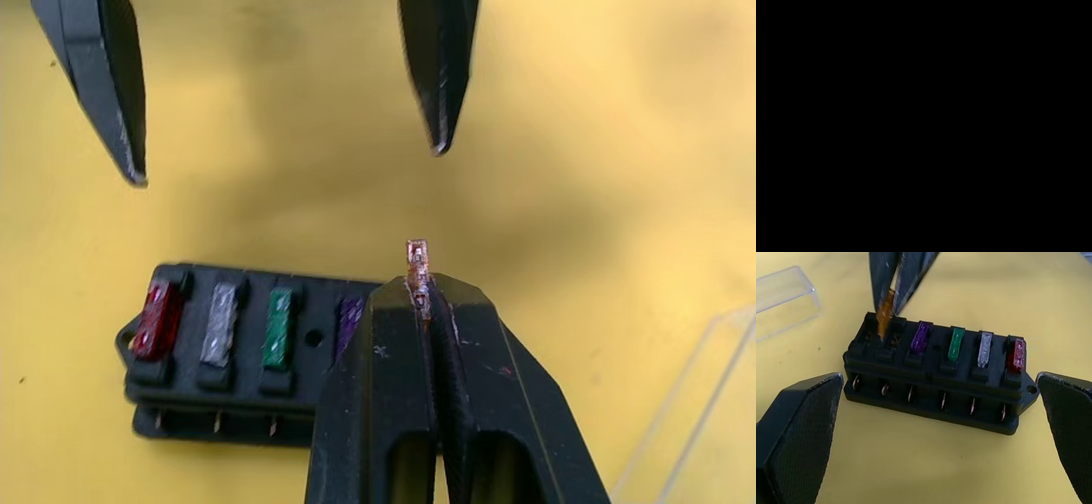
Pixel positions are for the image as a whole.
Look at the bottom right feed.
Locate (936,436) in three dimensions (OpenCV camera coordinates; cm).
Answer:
(0.7, 3.1, 15.7)

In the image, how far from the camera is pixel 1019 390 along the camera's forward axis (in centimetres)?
14.2

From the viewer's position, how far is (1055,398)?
9.3 cm

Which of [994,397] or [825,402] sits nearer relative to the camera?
[825,402]

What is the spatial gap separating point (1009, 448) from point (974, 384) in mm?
40

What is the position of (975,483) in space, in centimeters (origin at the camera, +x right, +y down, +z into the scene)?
(2.4, 5.0, 14.0)

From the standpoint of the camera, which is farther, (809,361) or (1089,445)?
(809,361)

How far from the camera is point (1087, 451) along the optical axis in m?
0.08

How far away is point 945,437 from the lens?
15.7cm

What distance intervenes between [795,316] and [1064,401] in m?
0.18

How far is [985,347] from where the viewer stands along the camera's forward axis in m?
0.15

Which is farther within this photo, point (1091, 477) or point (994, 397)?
point (994, 397)

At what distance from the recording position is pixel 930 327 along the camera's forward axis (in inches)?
6.33

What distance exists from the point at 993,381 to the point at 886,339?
0.200 ft

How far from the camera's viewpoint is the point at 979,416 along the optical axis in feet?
0.51

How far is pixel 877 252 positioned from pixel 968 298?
120mm

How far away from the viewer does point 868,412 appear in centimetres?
16.4

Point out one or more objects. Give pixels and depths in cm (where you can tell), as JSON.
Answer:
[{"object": "orange fuse", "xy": [885, 321]}, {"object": "black fuse box", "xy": [934, 376], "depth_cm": 14.5}]
